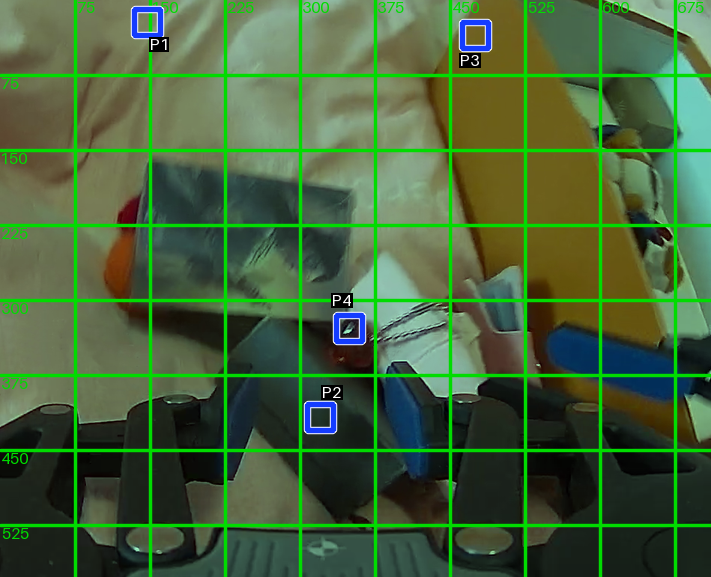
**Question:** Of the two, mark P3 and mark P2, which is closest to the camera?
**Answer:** mark P2

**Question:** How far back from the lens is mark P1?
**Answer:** 29.8 cm

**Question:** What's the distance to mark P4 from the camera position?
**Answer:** 22.1 cm

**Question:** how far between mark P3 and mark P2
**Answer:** 26.6 cm

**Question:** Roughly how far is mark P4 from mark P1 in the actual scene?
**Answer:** 23.0 cm

